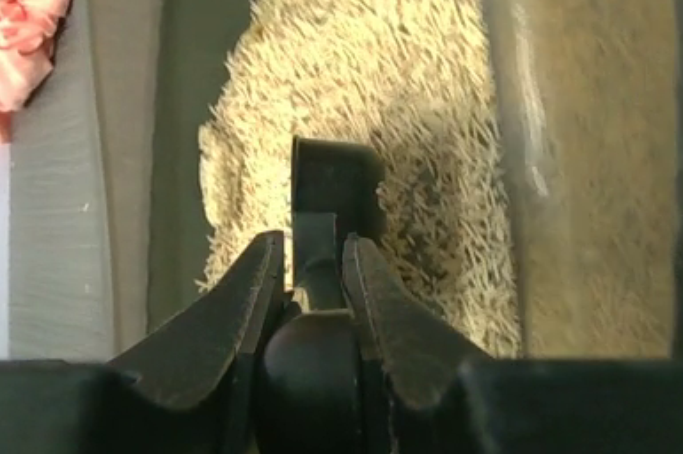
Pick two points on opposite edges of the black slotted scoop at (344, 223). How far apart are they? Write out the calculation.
Physical span: about 2.7 cm
Endpoints: (291, 223), (384, 223)
Span in pixels = 384 - 291 = 93 px
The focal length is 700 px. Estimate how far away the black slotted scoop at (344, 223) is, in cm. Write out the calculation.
Distance = focal length * physical span / span in pixels = 700 * 2.7 / 93 = 20.3 cm
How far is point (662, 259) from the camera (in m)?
0.143
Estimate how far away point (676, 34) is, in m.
0.146
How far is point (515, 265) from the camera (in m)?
0.144
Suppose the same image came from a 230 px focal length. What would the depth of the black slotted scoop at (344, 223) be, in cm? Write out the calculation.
Distance = focal length * physical span / span in pixels = 230 * 2.7 / 93 = 6.7 cm
